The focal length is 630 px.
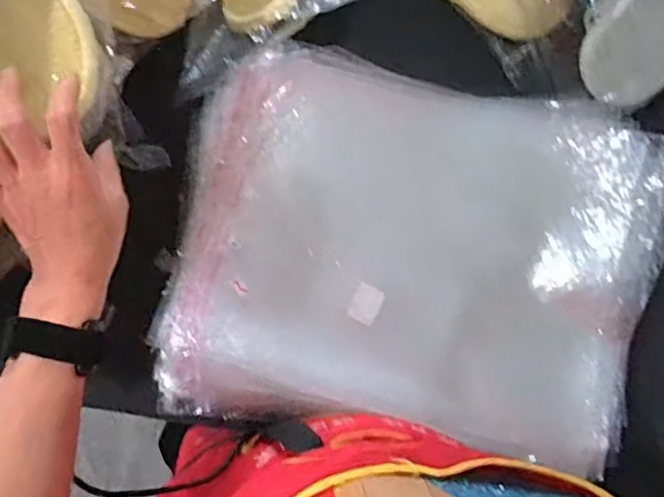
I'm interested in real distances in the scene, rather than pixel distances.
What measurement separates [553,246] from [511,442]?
18.0cm

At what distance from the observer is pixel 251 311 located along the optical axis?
568 mm

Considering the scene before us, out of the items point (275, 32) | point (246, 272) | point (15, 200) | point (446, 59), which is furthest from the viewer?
point (446, 59)

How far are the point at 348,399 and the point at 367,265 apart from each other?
0.123 metres

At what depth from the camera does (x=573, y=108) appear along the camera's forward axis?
62.0 cm

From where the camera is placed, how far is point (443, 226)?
2.007ft

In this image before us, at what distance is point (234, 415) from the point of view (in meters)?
0.573

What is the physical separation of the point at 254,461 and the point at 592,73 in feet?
1.554

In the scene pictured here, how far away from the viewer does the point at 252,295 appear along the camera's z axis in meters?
0.574

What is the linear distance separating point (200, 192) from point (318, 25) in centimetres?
24.8

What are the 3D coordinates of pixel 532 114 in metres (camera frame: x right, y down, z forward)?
(0.190, -0.130, 0.617)

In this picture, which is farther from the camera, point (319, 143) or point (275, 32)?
point (319, 143)

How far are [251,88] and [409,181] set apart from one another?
0.576 feet

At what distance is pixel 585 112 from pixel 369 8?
0.249 metres

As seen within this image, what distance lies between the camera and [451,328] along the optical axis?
23.60 inches

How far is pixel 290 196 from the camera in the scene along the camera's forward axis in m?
0.596

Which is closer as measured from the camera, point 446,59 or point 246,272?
point 246,272

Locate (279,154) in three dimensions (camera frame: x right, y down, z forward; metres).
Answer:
(-0.052, -0.091, 0.595)

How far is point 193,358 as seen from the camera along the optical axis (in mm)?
535

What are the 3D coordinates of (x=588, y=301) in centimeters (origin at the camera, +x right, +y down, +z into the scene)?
(22.8, 4.6, 59.4)

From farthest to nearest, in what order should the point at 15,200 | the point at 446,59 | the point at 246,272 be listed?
the point at 446,59, the point at 246,272, the point at 15,200

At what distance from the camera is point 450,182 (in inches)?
24.09
